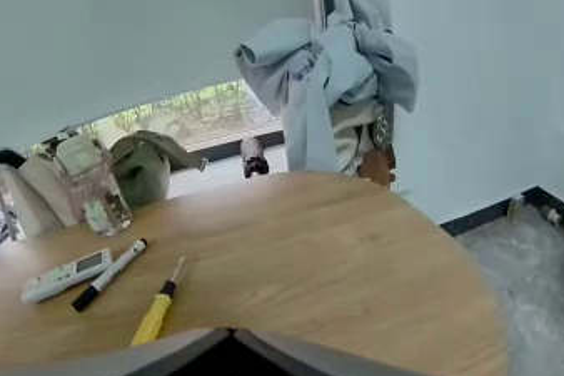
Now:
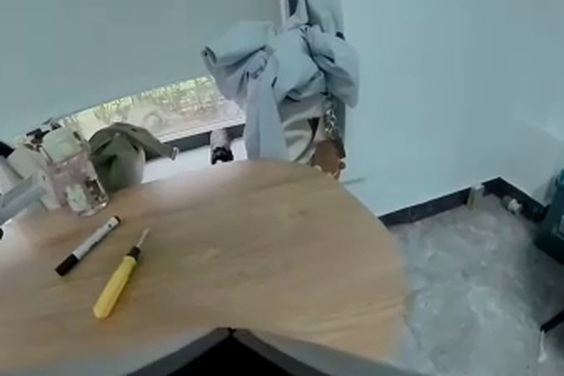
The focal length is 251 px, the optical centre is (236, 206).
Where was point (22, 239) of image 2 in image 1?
[36, 261]
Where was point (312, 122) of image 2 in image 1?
[358, 130]
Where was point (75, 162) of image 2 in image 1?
[94, 175]
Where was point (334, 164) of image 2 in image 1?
[384, 176]
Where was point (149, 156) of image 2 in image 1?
[175, 167]
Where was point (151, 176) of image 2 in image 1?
[177, 190]
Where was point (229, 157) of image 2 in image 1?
[265, 169]
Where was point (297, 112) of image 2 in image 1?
[347, 118]
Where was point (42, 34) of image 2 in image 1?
[59, 35]
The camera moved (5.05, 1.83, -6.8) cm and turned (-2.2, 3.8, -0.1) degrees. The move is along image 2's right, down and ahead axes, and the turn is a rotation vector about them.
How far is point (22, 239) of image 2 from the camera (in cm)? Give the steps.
Match in image 1: (36, 261)
Lens distortion: too large to triangulate
Depth ≈ 46.9 cm
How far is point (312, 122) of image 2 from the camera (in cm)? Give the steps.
Match in image 1: (358, 130)
Lens distortion: too large to triangulate
Depth ≈ 61.0 cm
